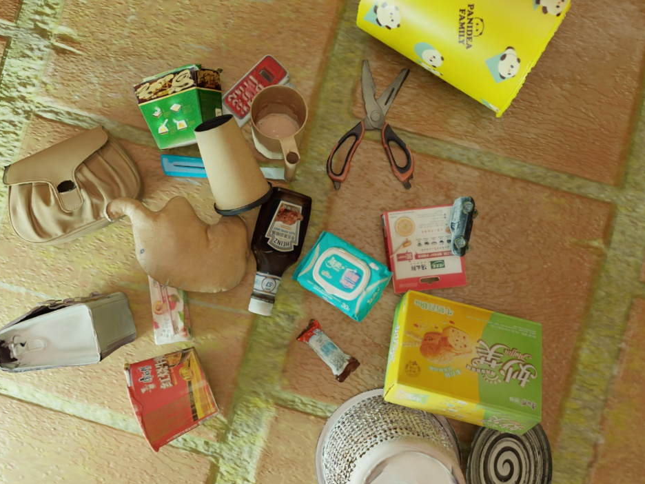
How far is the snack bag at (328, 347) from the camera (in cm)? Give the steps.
Endpoints: (306, 327), (351, 373)
Actual size: about 9.9 cm
Size in the image = sqrt((351 - 306)^2 + (373 - 327)^2) = 64 px
Focal length: about 630 px
Distance = focal length * actual size / size in the image = 630 * 9.9 / 64 = 97.5 cm
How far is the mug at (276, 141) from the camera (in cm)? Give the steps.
Endpoints: (300, 94), (285, 180)
Actual size: about 13.1 cm
Size in the image = sqrt((300 - 285)^2 + (180 - 94)^2) = 87 px
Distance = focal length * actual size / size in the image = 630 * 13.1 / 87 = 94.9 cm
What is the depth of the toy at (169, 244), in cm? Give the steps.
Endpoints: (106, 214), (249, 253)
Actual size: about 21.9 cm
Size in the image = sqrt((249 - 106)^2 + (253 - 214)^2) = 148 px
Distance = focal length * actual size / size in the image = 630 * 21.9 / 148 = 93.2 cm
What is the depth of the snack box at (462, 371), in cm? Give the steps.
Endpoints: (389, 343), (541, 383)
Actual size: about 22.8 cm
Size in the image = sqrt((541 - 389)^2 + (383 - 343)^2) = 157 px
Distance = focal length * actual size / size in the image = 630 * 22.8 / 157 = 91.5 cm
